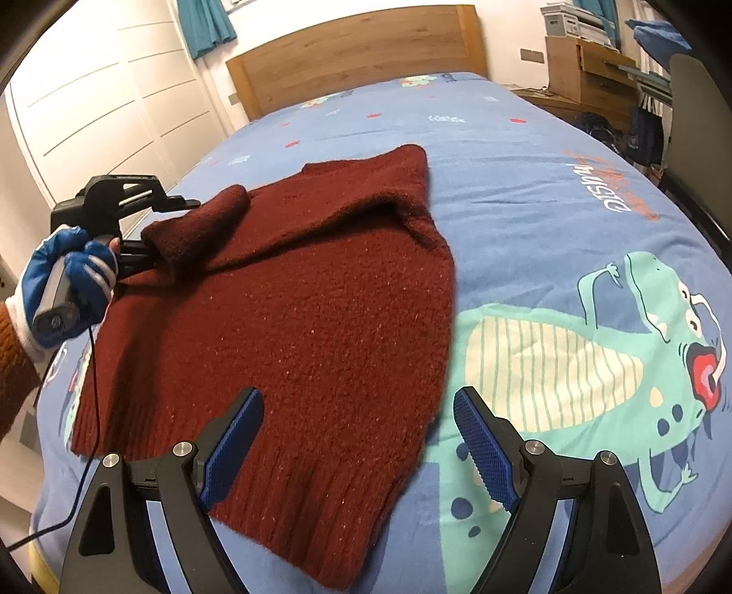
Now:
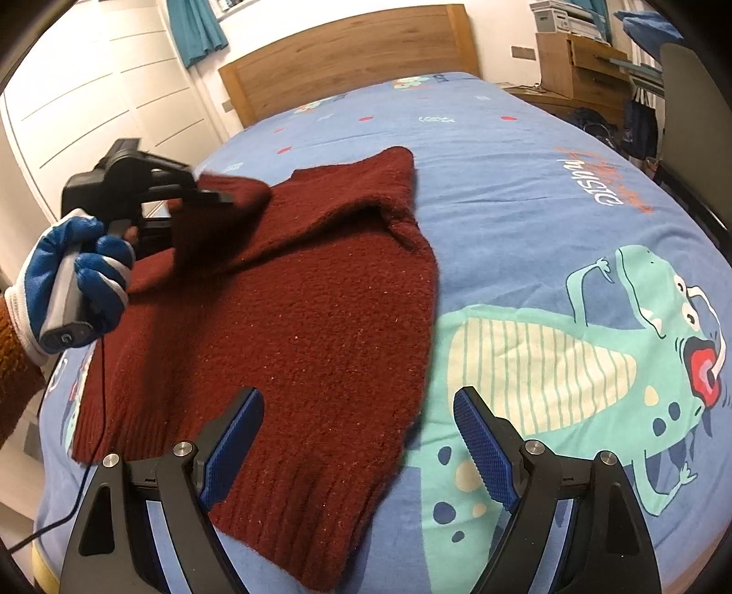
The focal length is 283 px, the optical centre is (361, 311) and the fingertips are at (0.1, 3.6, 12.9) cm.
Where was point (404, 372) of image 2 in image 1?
[425, 368]
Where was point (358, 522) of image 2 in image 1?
[378, 517]
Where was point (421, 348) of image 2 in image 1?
[441, 344]
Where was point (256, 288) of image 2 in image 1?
[268, 281]
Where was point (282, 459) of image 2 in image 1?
[298, 454]
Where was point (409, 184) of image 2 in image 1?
[424, 182]
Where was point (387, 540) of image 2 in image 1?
[404, 536]
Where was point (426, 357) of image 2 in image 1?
[446, 354]
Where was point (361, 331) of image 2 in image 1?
[380, 326]
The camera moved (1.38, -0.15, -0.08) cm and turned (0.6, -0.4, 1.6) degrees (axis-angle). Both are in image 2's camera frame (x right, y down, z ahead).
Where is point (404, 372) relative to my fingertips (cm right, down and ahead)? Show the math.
Match in image 1: (425, 368)
Lens distortion: small
With the camera's turn undone = (425, 368) rotated by (-0.6, 0.4, -1.6) degrees = (429, 369)
Parallax in x = 429 - 404 = 25 px
Pixels from centre = 429 - 361 = 68 px
Depth = (focal length × move right - pixels from centre × move ahead) / parallax = (283 × 1.38 - 68 × (-0.08)) / 25 = (390.54 - (-5.44)) / 25 = 395.98 / 25 = 15.8 cm
Right of the camera = (x - centre x) × depth / focal length = (404 - 361) × 15.8 / 283 = 2.4 cm
Down from the camera = (y - centre y) × depth / focal length = (372 - 311) × 15.8 / 283 = 3.4 cm
From the fingertips = (right, down, depth) - fingertips = (2.4, 3.4, 15.8) - (0.1, 3.6, 12.9) = (2.3, -0.2, 2.9) cm
Is that point where the fingertips would close? no
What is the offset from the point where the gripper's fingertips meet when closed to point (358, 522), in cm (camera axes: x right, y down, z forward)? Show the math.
Match in image 1: (378, 517)
Lens distortion: too large to triangulate
Depth by eye ≈ 11.4 cm
Right of the camera ≈ -0.2 cm
Down from the camera ≈ 10.7 cm
From the fingertips = (right, down, depth) - fingertips = (-0.2, 10.7, 11.4) - (0.1, 3.6, 12.9) = (-0.3, 7.1, -1.5) cm
Is that point where the fingertips would close? no
